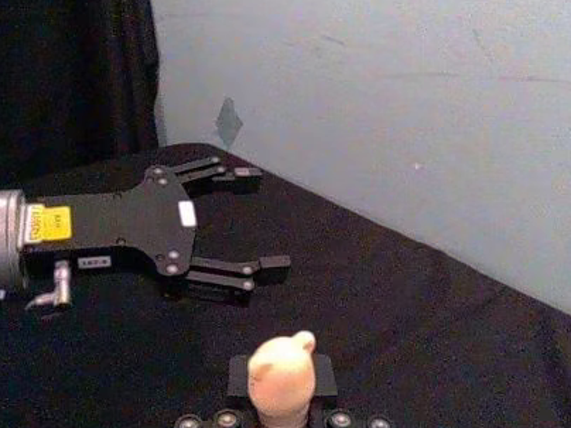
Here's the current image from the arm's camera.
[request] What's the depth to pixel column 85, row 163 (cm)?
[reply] 95.3 centimeters
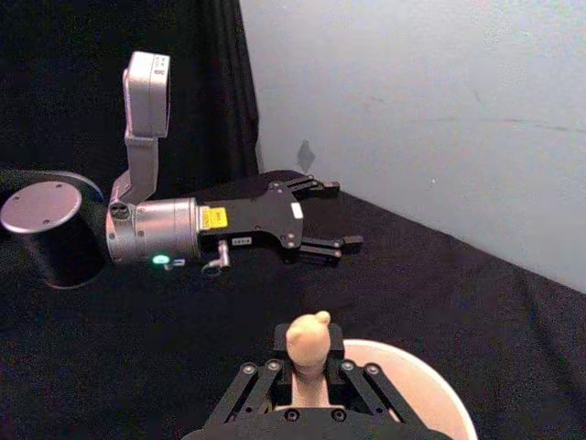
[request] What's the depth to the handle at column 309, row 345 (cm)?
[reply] 13.2 centimeters
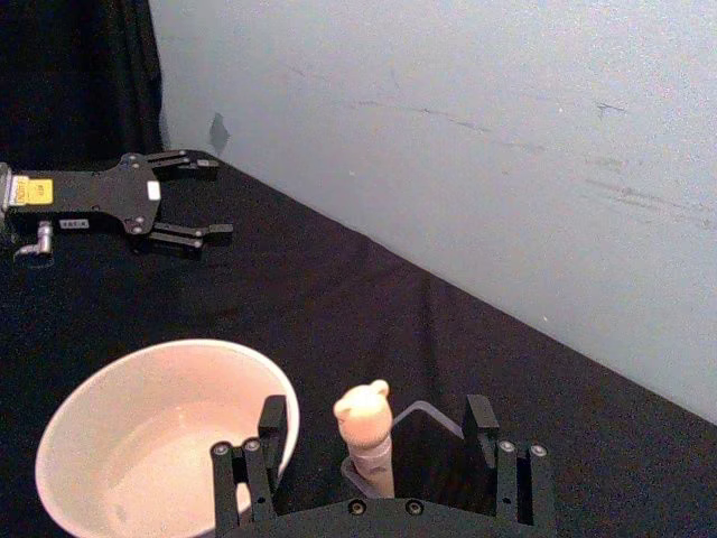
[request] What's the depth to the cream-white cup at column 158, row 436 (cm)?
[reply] 28.8 centimeters
